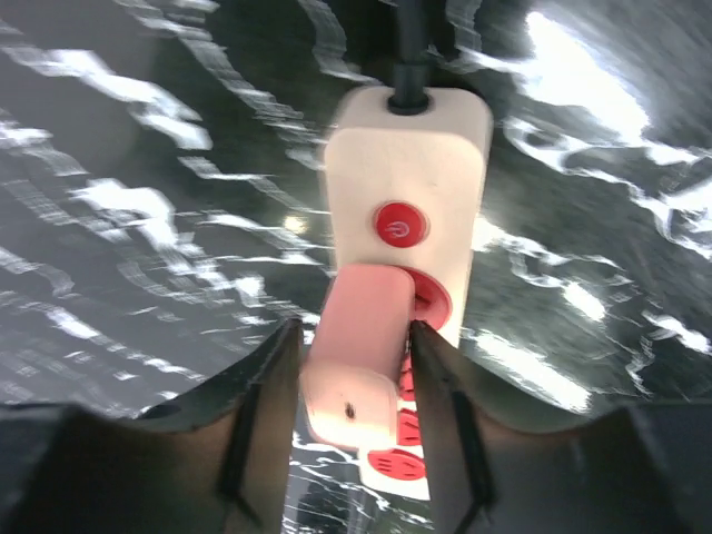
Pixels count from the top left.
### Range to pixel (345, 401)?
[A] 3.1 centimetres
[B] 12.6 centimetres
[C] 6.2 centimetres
B

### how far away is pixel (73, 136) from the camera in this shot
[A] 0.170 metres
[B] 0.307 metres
A

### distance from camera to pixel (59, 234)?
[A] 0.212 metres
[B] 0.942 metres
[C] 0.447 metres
A

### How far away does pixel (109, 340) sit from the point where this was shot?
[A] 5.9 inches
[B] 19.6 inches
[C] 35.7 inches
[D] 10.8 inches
D

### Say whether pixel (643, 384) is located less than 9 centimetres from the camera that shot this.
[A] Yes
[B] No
B

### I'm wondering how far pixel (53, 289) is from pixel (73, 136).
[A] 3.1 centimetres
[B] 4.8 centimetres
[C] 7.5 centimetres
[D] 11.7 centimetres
D

